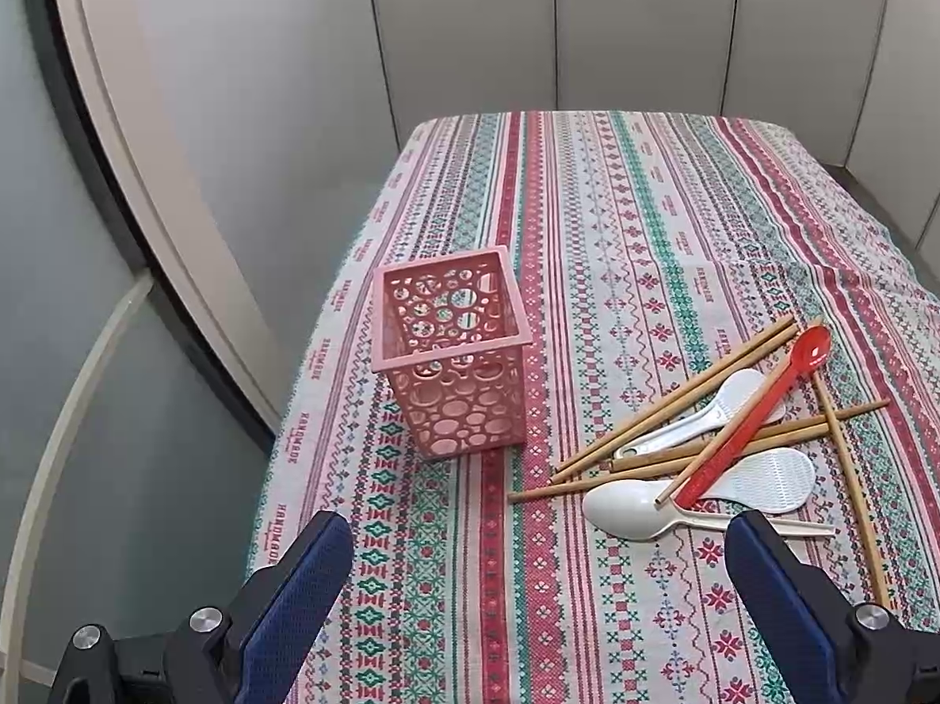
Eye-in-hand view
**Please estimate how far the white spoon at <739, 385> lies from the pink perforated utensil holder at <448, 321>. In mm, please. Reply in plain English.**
The Euclidean distance from the white spoon at <739, 385> to the pink perforated utensil holder at <448, 321> measures 203 mm.

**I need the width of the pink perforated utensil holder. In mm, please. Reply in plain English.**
Width-wise, the pink perforated utensil holder comes in at 76 mm.

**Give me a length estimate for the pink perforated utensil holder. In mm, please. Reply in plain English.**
In real life, the pink perforated utensil holder is about 118 mm long.

